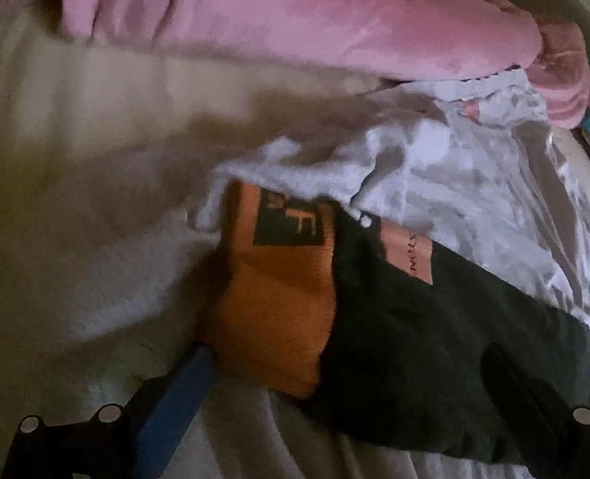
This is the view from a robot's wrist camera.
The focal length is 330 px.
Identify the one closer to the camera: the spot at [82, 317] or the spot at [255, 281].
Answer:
spot at [82, 317]
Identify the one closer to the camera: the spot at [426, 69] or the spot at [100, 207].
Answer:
spot at [100, 207]
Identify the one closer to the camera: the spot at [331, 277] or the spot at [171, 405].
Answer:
spot at [171, 405]
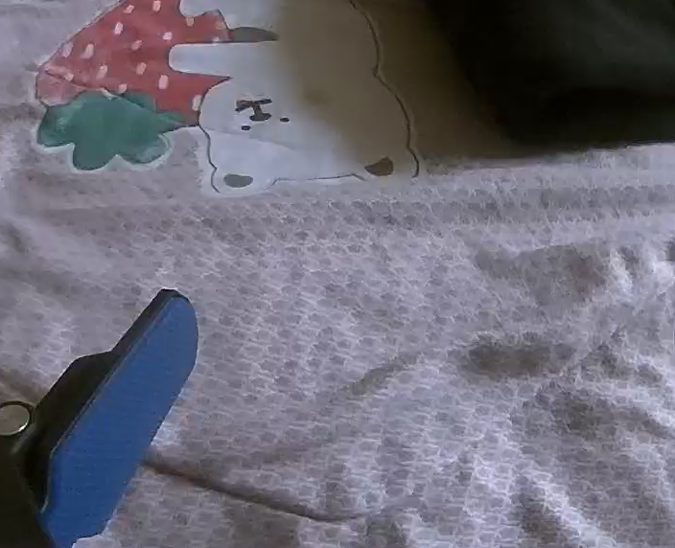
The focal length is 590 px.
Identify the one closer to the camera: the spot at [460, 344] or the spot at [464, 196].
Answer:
spot at [460, 344]
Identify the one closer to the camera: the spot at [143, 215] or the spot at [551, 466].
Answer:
spot at [551, 466]
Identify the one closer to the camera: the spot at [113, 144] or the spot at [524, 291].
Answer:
spot at [524, 291]
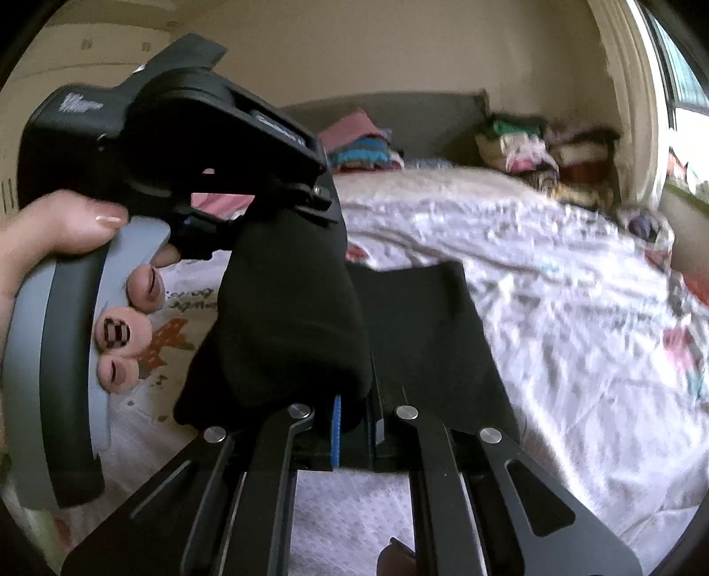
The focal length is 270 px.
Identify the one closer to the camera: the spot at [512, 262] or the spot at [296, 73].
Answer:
spot at [512, 262]
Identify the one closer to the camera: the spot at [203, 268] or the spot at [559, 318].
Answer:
spot at [559, 318]
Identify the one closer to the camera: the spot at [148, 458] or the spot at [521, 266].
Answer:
spot at [148, 458]
